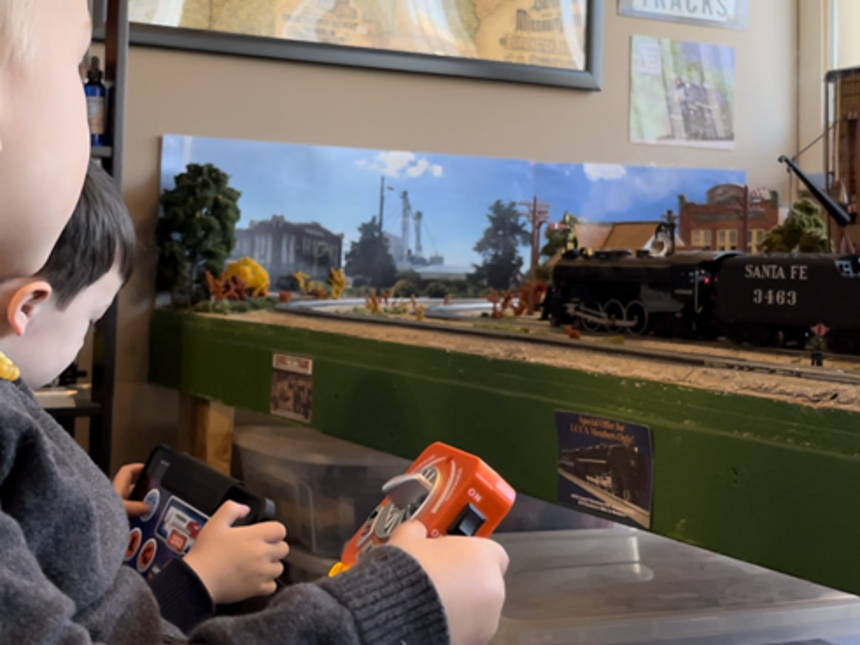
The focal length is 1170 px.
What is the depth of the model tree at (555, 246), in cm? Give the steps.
Edges: (578, 224), (533, 270)
Physical size ≈ 11.9 cm
Size in pixels = √((578 - 533)² + (270 - 224)²) = 64 px
Depth = focal length × physical size / size in pixels = 1170 × 11.9 / 64 = 217.5 cm
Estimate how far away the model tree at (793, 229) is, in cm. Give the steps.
Edges: (757, 246), (829, 246)
Physical size ≈ 8.3 cm
Size in pixels = 829 - 757 = 72 px
Depth = focal length × physical size / size in pixels = 1170 × 8.3 / 72 = 134.9 cm
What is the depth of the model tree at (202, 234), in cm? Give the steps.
Edges: (208, 162), (188, 304)
Physical size ≈ 28.6 cm
Size in pixels = √((208 - 188)² + (304 - 162)²) = 143 px
Depth = focal length × physical size / size in pixels = 1170 × 28.6 / 143 = 234.0 cm
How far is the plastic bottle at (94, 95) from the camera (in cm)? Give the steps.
Edges: (91, 55), (102, 145)
Physical size ≈ 16.0 cm
Size in pixels = √((102 - 91)² + (145 - 55)²) = 91 px
Depth = focal length × physical size / size in pixels = 1170 × 16.0 / 91 = 205.7 cm
